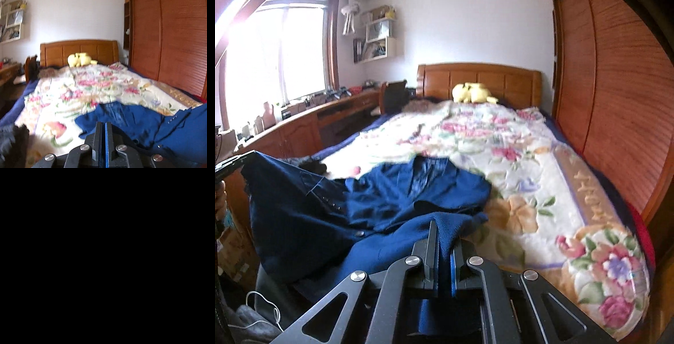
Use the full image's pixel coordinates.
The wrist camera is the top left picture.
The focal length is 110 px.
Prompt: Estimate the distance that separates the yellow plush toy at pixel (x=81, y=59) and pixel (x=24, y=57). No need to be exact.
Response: 103 cm.

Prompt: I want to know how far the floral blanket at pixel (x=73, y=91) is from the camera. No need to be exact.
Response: 94 cm.

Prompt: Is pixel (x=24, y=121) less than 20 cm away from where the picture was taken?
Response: No.

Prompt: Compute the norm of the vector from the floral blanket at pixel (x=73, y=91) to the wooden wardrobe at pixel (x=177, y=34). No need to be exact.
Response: 121 cm.

